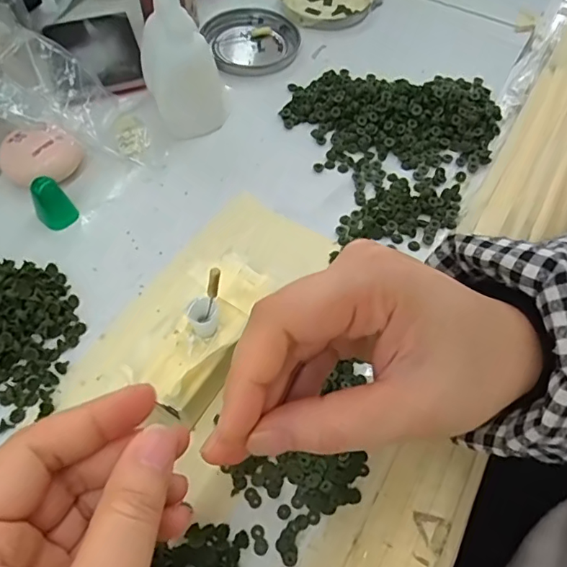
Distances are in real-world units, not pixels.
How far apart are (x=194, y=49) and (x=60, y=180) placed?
4.59 inches

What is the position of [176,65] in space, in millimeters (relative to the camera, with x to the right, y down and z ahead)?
(-66, -135, 312)

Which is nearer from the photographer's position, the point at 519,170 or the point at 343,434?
the point at 343,434

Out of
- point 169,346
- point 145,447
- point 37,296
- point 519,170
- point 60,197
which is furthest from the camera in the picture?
point 519,170

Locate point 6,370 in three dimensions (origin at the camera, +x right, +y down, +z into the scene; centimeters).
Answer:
(-13.9, 4.4, 25.6)

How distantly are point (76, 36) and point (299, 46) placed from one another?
7.10 inches

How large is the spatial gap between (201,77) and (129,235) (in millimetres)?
112

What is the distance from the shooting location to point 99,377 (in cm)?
26.0

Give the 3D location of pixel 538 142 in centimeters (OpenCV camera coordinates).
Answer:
(18.1, -10.0, 35.9)

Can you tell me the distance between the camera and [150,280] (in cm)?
29.2

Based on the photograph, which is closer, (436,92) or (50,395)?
(50,395)

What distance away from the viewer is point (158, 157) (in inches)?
13.26

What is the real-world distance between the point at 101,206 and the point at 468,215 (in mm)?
234

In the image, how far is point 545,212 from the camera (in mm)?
318

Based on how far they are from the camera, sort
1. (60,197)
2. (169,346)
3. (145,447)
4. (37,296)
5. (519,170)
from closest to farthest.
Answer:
(145,447), (169,346), (37,296), (60,197), (519,170)

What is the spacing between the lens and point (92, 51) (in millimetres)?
392

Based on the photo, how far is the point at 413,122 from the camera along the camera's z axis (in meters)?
0.356

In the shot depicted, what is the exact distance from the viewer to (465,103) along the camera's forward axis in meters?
0.358

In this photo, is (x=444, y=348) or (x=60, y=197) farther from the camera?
(x=60, y=197)

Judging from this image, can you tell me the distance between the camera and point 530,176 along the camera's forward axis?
0.337 meters

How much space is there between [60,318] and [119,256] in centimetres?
5.0

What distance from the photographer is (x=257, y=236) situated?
311mm

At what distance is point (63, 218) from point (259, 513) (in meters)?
0.204
